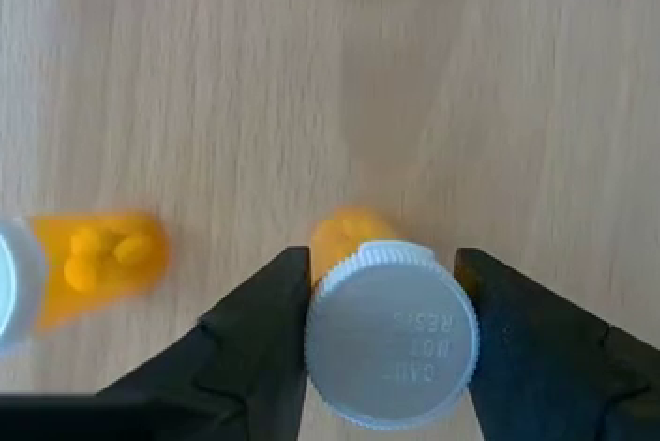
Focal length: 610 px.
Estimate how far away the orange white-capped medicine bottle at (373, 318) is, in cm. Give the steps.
Physical size ≈ 2.4 cm
Edge pixels: (307, 315), (476, 325)
Size in the image = sqrt((476 - 307)^2 + (325 - 315)^2) = 169 px
Depth = focal length * physical size / size in the image = 610 * 2.4 / 169 = 8.7 cm
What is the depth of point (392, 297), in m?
0.088
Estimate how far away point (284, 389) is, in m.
0.075
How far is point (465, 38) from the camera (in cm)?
14.5
